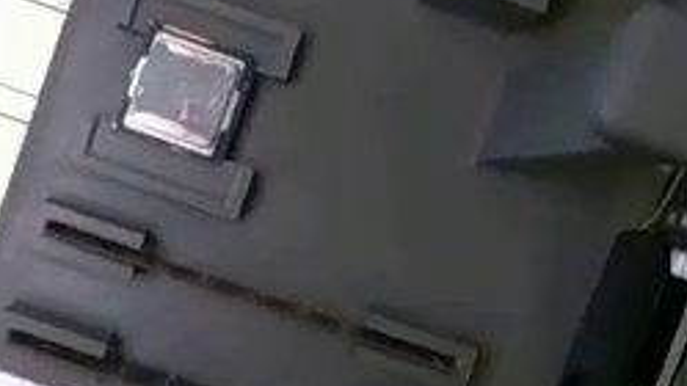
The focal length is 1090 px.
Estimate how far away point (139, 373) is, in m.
0.356
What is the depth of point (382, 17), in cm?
35.8
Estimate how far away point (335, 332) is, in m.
0.359
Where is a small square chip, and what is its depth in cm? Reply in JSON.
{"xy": [188, 86], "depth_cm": 34.6}
